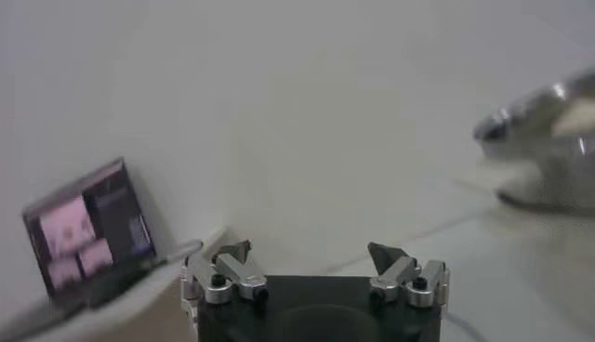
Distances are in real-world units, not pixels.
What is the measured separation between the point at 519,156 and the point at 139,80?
0.791 m

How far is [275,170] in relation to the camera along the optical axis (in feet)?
2.347

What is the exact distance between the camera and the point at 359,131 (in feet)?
2.202

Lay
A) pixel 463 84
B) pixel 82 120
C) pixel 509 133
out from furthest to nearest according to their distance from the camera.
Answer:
1. pixel 82 120
2. pixel 463 84
3. pixel 509 133

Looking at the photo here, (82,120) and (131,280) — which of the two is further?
(82,120)

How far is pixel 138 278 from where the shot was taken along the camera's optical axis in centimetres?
54.4

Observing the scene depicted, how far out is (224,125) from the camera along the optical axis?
28.59 inches

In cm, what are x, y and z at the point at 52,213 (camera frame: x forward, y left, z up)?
(81.5, 66.4, -11.0)

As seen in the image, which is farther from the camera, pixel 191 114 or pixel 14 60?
pixel 14 60

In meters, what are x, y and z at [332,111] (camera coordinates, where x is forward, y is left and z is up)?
(0.677, -0.074, 0.135)

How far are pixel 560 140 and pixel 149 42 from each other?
80.8 centimetres

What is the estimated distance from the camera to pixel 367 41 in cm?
64.6

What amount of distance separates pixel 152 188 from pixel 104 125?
0.207 meters

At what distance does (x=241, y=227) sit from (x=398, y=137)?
42.2 centimetres

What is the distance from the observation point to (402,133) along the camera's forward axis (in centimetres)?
65.5

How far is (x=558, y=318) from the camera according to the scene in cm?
34.6

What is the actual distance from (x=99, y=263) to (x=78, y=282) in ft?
0.282

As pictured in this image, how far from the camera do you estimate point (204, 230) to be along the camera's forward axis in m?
0.765

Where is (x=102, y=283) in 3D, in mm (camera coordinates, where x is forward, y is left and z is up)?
(515, 334, -190)

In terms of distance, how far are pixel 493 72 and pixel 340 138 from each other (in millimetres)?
332

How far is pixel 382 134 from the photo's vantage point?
66.3 cm

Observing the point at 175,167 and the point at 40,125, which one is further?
the point at 40,125

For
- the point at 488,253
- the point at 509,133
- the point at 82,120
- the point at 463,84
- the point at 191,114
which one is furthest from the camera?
the point at 82,120
